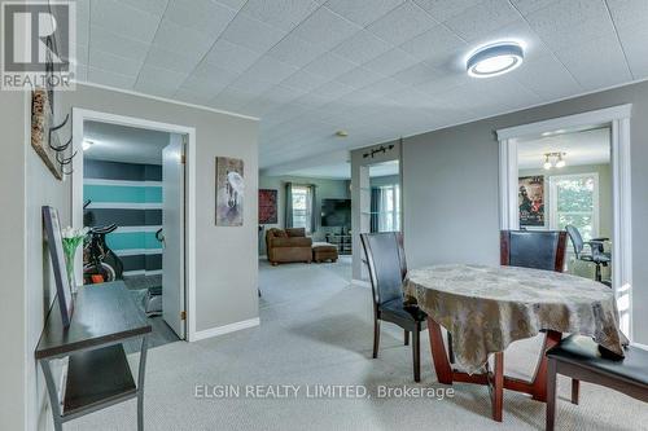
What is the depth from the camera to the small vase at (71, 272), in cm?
182.1
